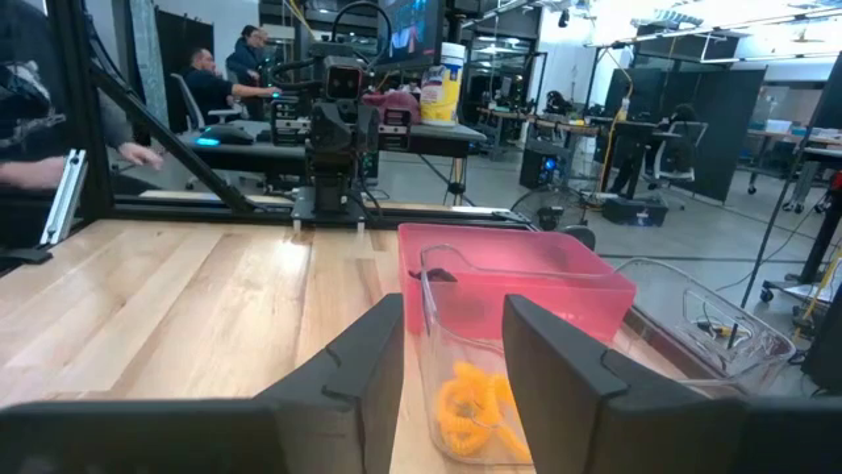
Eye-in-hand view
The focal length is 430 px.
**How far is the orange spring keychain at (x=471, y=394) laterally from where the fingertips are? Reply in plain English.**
The lateral shift required before the jaws line up with the orange spring keychain at (x=471, y=394) is 0.031 m to the right.

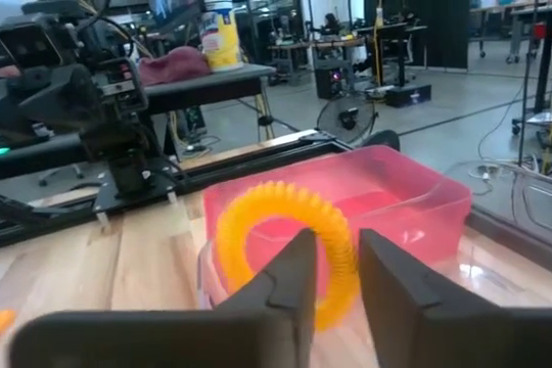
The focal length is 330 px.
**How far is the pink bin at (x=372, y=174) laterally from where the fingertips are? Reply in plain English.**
The lateral shift required before the jaws line up with the pink bin at (x=372, y=174) is 0.083 m to the right.

